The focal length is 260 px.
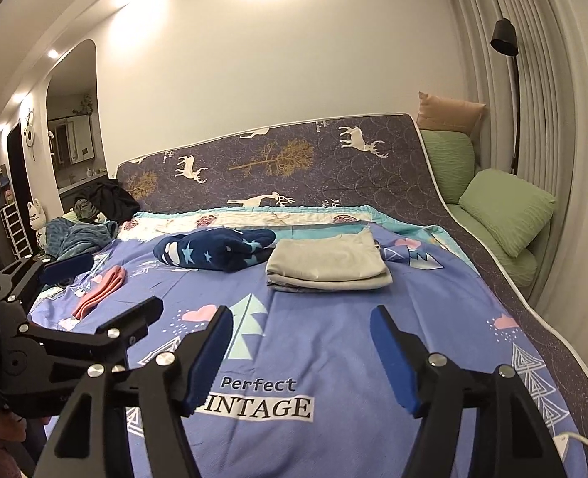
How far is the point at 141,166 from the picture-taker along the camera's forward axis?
1.46 meters

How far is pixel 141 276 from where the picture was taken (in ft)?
2.00

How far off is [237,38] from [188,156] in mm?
846

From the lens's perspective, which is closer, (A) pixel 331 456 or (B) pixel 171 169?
(A) pixel 331 456

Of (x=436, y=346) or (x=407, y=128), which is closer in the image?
(x=436, y=346)

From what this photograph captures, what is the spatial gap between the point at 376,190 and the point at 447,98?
73.6 centimetres

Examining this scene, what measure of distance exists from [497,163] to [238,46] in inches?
66.15

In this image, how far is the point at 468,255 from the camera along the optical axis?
64.6 cm

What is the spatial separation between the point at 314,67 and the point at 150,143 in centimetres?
124.3

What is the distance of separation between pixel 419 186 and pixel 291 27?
1.21m

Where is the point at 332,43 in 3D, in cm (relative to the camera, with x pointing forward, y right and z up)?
(117.9, 21.9, 115.7)

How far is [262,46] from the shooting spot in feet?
4.08

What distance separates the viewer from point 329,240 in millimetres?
583

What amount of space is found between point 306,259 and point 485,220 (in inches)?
33.91

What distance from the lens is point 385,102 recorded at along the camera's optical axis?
1.25 meters

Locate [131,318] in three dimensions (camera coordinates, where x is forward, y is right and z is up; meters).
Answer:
(0.121, -0.094, -0.045)

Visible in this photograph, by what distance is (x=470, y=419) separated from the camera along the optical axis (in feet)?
0.67

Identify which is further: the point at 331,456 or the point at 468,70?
the point at 468,70

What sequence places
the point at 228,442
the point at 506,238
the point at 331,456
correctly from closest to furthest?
the point at 331,456
the point at 228,442
the point at 506,238

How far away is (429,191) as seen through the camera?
1.06 meters

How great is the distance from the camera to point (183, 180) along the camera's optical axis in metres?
1.38

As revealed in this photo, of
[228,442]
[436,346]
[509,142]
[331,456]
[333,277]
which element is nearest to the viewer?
[331,456]

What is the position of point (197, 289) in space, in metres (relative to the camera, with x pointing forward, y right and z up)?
(0.514, -0.207, -0.106)
